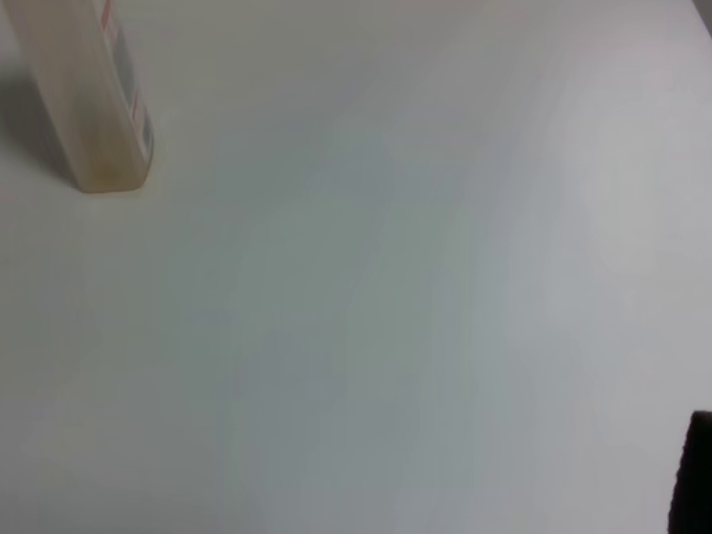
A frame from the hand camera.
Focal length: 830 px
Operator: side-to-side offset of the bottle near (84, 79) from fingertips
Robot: Left: 11.7 cm.
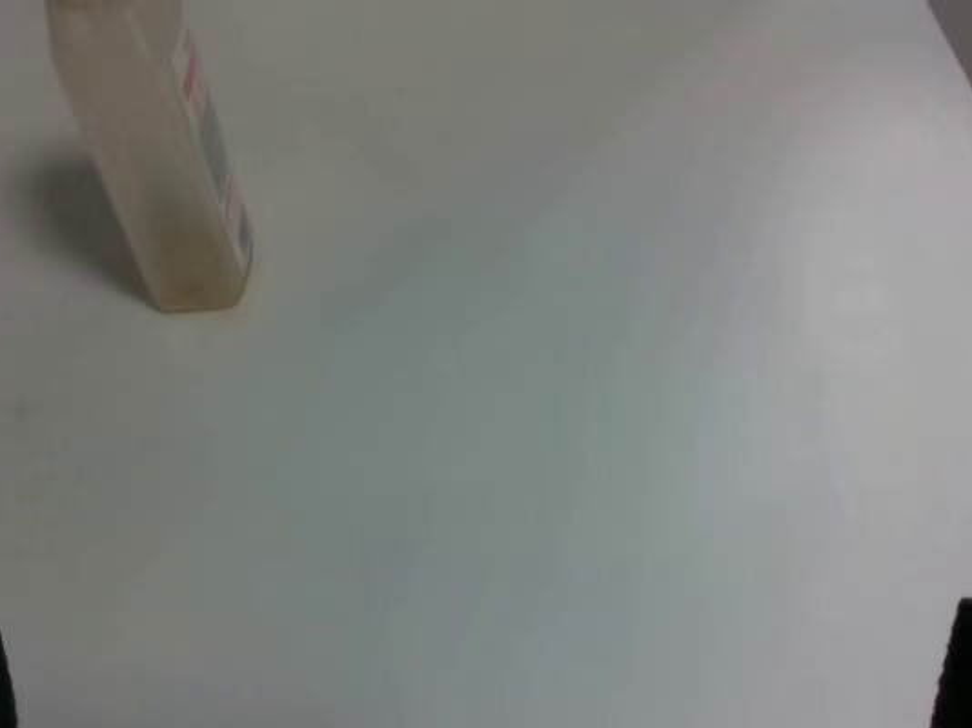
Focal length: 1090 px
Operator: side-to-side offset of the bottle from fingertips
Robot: Left: 11.8 cm.
